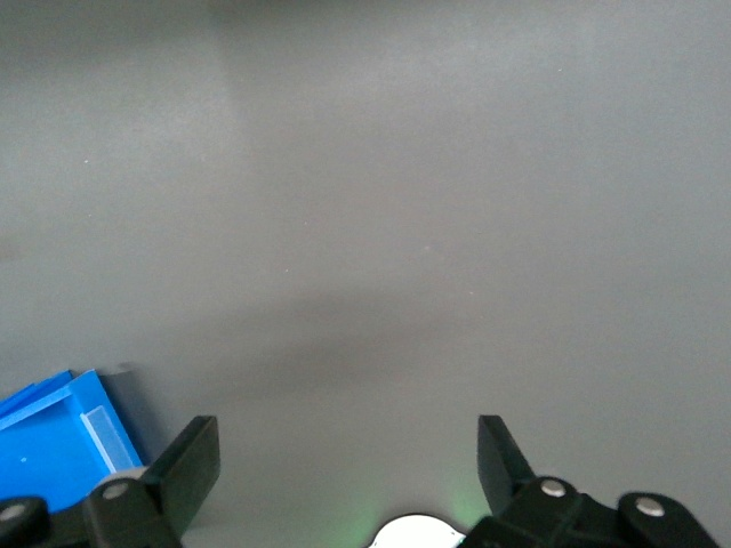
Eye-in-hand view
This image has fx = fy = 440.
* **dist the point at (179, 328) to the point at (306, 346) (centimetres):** 18.2
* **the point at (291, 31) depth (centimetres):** 51.6
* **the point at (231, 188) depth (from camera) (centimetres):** 56.9
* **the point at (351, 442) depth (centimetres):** 66.5
